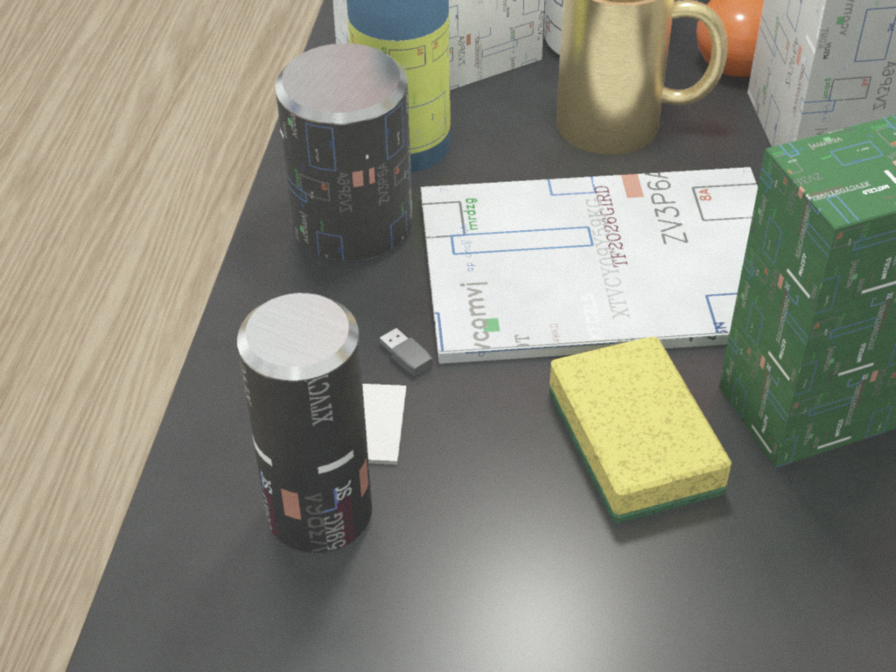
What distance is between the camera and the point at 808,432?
2.329 ft

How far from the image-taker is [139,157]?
2.134 meters

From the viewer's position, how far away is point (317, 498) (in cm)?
65.1

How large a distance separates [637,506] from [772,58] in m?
0.347

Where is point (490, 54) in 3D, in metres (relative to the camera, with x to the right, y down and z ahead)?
(0.029, -0.192, 0.951)

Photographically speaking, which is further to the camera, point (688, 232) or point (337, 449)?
point (688, 232)

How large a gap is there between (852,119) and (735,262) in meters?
0.123

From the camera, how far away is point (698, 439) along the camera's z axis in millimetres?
703

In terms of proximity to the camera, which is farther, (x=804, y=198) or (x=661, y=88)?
(x=661, y=88)

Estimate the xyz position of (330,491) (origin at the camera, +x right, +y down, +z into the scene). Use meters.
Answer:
(-0.055, 0.072, 0.650)

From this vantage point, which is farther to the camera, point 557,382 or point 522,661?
point 557,382

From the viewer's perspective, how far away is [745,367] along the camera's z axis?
72.4 centimetres

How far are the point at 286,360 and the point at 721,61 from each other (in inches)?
16.15

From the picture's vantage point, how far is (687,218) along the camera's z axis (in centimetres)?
84.6

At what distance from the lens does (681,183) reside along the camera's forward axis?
2.852ft

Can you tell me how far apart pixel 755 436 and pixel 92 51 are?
1846 mm

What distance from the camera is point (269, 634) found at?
65.6cm

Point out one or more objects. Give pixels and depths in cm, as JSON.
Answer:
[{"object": "sponge", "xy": [638, 429], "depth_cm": 70.8}]
